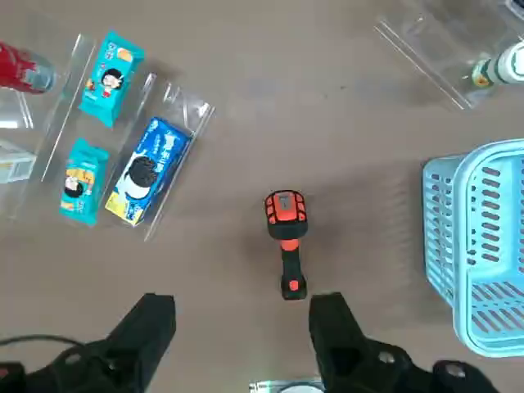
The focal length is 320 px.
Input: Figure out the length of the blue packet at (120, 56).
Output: My estimate is 12.0 cm.
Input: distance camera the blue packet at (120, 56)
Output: 44.4 cm from the camera.
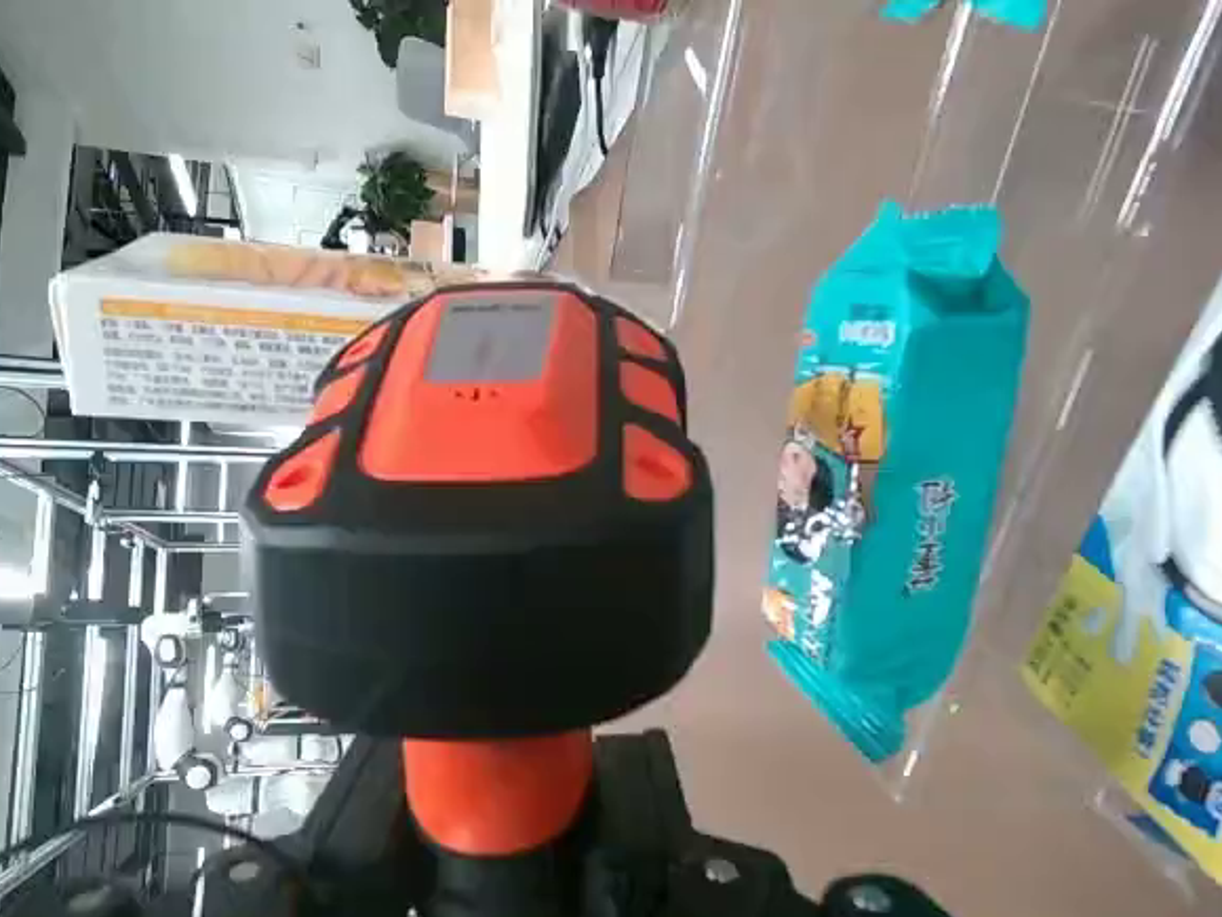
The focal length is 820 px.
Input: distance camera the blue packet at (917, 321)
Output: 16.6 cm from the camera.
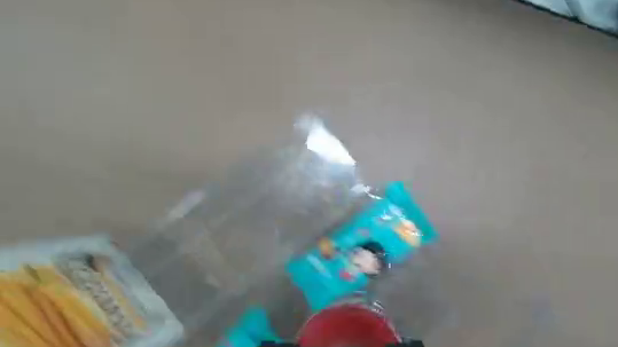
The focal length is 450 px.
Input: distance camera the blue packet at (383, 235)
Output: 36.2 cm from the camera.
